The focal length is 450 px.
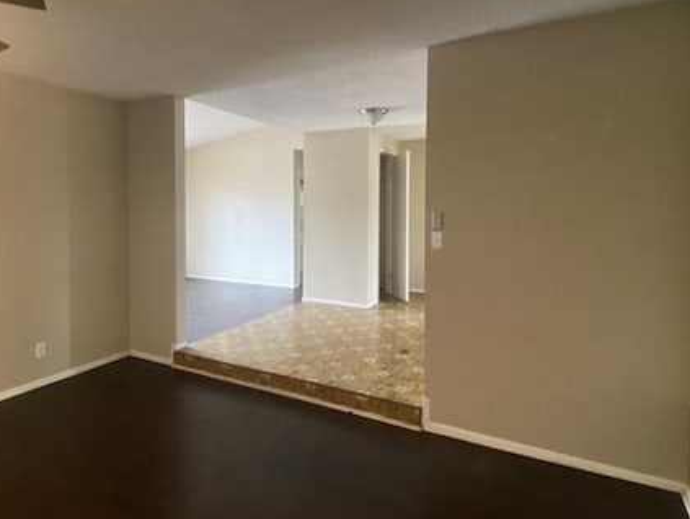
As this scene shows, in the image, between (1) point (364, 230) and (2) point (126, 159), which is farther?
(1) point (364, 230)

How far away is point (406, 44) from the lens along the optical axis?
8.19ft

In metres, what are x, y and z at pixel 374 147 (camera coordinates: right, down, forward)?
(0.34, -1.37, 5.34)

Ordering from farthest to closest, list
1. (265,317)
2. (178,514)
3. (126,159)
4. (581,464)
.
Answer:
(265,317)
(126,159)
(581,464)
(178,514)

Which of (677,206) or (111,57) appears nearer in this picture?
(677,206)

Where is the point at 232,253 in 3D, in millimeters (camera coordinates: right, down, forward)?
(-1851, -124, 7276)

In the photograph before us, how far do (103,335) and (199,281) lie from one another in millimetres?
3474

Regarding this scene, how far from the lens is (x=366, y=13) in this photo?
6.82 ft

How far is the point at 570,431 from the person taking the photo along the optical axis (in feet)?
8.21

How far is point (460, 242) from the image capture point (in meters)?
2.64

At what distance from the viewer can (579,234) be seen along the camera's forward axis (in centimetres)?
235

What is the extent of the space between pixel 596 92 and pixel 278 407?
2692 millimetres

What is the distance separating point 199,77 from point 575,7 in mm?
2362

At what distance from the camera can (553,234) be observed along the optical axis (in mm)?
2403

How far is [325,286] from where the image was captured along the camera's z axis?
569 cm

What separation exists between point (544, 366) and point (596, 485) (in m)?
0.58

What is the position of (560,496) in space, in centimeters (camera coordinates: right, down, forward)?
(101, 111, 230)

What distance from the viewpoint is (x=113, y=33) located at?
225cm

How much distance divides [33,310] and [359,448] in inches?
103

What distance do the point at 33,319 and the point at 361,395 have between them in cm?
251

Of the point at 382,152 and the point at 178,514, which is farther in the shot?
the point at 382,152

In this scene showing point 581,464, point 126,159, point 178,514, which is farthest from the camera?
point 126,159

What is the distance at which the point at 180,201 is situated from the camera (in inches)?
150
